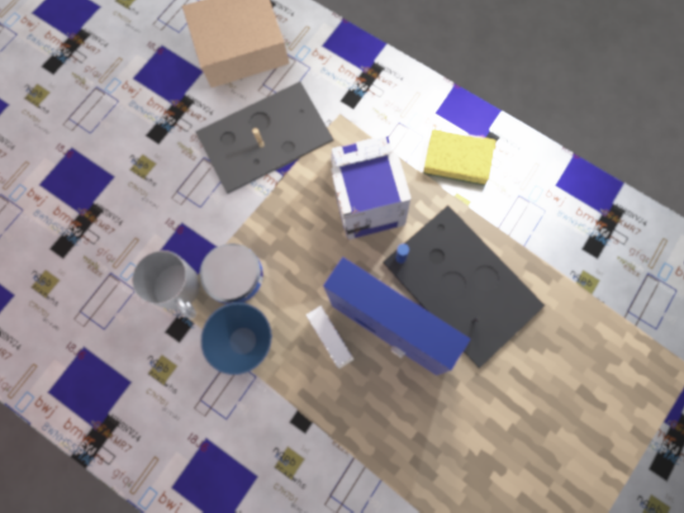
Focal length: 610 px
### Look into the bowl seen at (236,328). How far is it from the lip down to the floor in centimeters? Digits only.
4.4

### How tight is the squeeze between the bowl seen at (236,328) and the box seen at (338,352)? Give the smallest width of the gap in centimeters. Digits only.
5.1

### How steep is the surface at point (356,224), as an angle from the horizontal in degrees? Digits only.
90

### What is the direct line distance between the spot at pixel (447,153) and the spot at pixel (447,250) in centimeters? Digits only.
14.6

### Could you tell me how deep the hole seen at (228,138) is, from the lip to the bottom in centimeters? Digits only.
0.6

